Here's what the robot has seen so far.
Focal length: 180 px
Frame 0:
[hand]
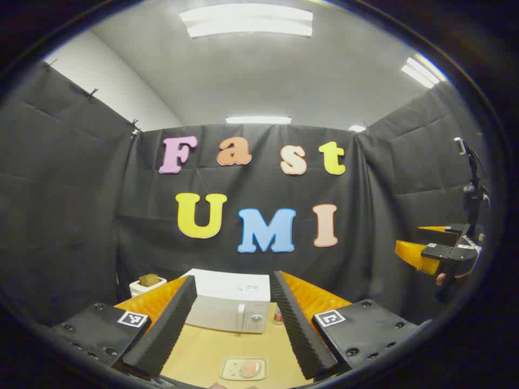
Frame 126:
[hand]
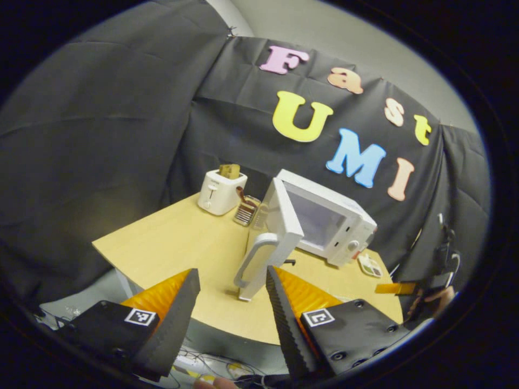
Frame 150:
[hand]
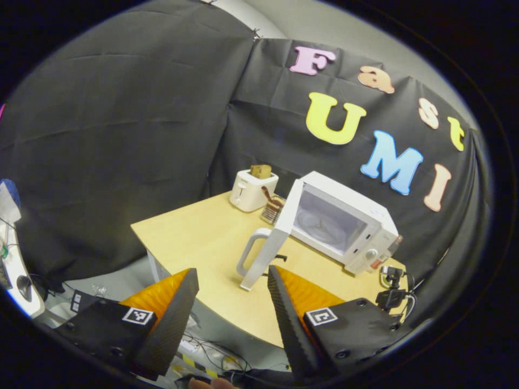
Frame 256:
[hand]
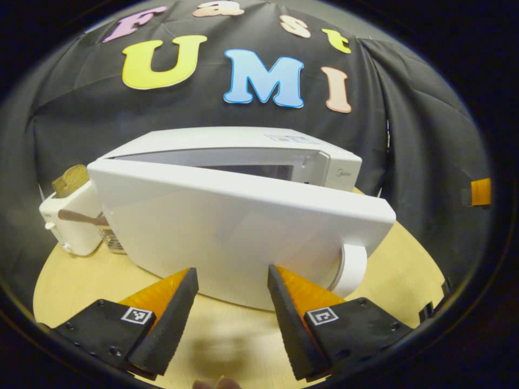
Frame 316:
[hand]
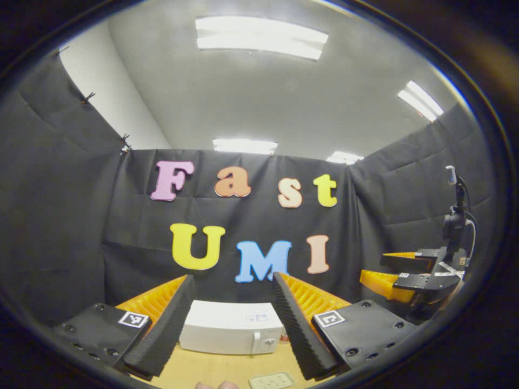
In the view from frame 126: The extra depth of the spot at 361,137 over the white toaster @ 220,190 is 267 millimeters.
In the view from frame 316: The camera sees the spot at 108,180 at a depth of 901 millimeters.
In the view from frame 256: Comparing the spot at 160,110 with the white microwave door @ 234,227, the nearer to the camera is the white microwave door @ 234,227.
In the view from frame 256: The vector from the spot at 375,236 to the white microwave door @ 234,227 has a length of 123 millimeters.
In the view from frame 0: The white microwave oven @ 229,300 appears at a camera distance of 544 millimeters.
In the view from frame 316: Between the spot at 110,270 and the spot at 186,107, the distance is 2861 millimeters.
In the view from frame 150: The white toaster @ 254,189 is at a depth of 730 millimeters.
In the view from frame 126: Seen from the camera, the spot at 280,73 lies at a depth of 856 millimeters.
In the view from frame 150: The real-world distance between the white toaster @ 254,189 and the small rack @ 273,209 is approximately 128 millimeters.
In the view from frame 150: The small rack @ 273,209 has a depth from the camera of 749 millimeters.
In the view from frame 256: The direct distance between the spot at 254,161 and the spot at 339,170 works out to 145 millimeters.
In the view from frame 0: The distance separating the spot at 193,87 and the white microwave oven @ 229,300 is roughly 3225 millimeters.
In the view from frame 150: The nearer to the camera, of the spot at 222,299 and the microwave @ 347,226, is the spot at 222,299.
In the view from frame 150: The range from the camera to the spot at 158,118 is 662 millimeters.
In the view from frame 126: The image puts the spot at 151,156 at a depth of 783 millimeters.
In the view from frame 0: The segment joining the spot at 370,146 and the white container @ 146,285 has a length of 1758 millimeters.
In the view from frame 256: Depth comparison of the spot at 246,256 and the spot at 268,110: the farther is the spot at 268,110.
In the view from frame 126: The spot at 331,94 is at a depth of 873 millimeters.
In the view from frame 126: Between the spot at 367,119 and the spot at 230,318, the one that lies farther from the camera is the spot at 367,119.
